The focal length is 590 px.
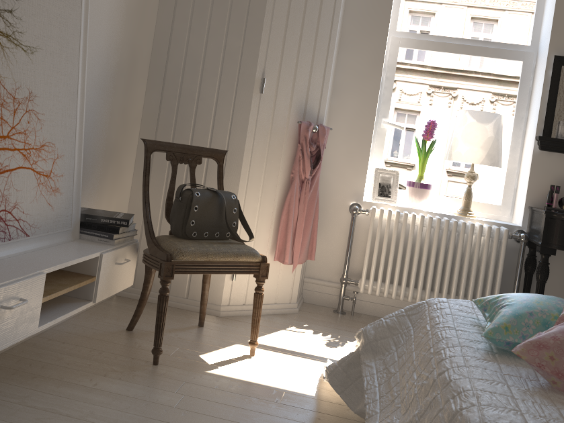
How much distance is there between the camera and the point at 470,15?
150 inches

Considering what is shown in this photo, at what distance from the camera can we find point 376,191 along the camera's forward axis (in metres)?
3.76

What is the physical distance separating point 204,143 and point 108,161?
1.73ft

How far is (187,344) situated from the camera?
2.76 metres

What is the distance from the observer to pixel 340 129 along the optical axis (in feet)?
12.2

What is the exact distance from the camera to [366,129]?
3704 millimetres

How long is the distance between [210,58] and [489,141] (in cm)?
173

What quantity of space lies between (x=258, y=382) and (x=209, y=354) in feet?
1.03

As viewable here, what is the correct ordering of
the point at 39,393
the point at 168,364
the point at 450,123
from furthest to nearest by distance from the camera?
1. the point at 450,123
2. the point at 168,364
3. the point at 39,393

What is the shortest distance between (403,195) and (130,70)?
6.38ft

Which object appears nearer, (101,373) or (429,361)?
(429,361)

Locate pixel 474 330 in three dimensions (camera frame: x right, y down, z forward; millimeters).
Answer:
(552, 339, 1761)

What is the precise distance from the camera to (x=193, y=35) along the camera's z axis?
3170 millimetres

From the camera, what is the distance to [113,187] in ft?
10.1

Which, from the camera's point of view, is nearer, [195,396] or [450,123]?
[195,396]

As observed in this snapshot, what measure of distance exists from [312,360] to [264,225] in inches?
32.8

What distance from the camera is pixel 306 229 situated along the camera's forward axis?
3478 millimetres

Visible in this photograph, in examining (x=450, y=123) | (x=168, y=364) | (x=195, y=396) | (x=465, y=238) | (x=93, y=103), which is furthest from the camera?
(x=450, y=123)

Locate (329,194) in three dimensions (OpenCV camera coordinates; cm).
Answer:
(30, -11, 377)

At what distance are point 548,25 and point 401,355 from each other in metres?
2.58

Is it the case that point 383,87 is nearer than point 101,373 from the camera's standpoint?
No

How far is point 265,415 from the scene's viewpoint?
7.13 ft

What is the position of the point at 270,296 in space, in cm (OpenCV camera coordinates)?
(-7, 48, 345)
